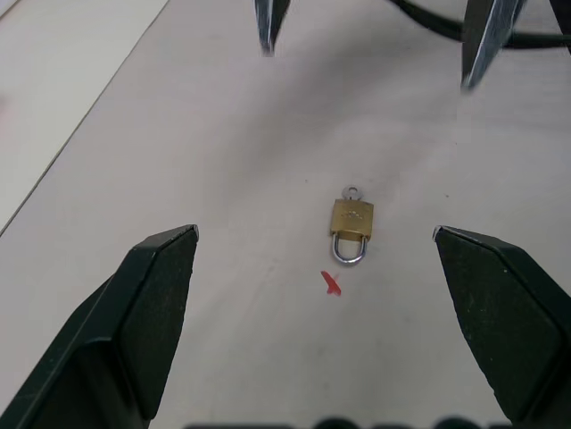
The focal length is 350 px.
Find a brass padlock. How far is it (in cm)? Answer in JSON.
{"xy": [351, 219], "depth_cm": 19.8}
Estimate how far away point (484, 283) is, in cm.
8.0
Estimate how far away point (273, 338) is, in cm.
16.7
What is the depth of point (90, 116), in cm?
27.2
